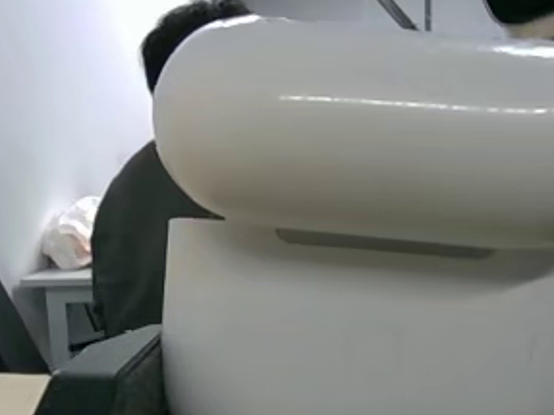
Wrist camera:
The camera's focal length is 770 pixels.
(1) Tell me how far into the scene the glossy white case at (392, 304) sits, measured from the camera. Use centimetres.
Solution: The glossy white case at (392, 304) sits about 8.3 centimetres away.
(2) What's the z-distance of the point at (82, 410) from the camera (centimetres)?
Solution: The camera is 7.3 centimetres from the point at (82, 410).
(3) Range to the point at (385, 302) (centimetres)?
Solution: That's 8.4 centimetres.
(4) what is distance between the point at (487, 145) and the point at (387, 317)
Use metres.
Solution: approx 0.022 metres
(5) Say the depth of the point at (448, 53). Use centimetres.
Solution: It's roughly 8.0 centimetres from the lens.
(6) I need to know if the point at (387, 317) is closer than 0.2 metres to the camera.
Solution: yes
